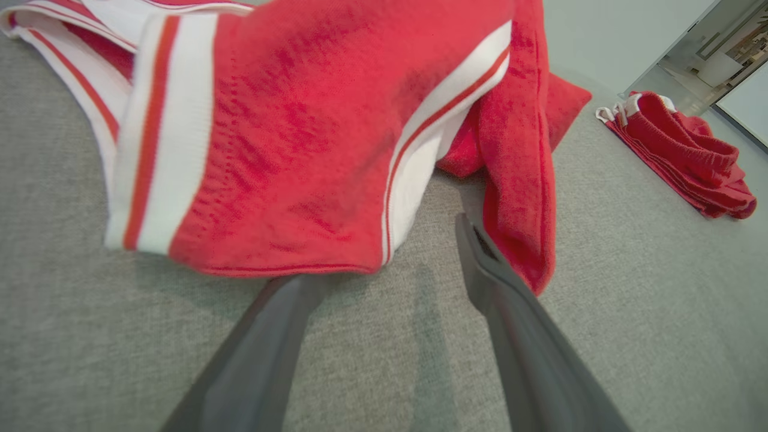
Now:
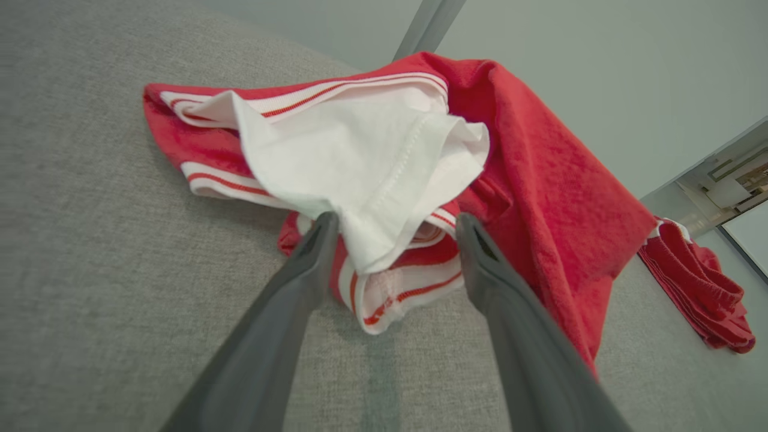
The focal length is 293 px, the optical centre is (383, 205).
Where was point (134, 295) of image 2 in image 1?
out of view
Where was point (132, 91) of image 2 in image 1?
out of view
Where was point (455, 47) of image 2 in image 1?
out of view
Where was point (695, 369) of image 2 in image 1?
[693, 243]
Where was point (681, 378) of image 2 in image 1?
[677, 255]
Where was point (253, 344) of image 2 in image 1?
on the gripper
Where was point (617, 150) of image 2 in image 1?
[593, 40]
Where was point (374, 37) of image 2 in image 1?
out of view
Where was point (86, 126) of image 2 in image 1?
out of view
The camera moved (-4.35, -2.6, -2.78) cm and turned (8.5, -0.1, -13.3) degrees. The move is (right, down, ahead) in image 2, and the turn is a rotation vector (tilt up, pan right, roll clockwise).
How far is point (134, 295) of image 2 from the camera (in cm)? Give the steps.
Same point in image 1: out of view, so can't triangulate
Depth ≈ 9.4 cm
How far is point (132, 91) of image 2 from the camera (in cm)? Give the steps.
Same point in image 1: out of view, so can't triangulate
Depth ≈ 14.2 cm
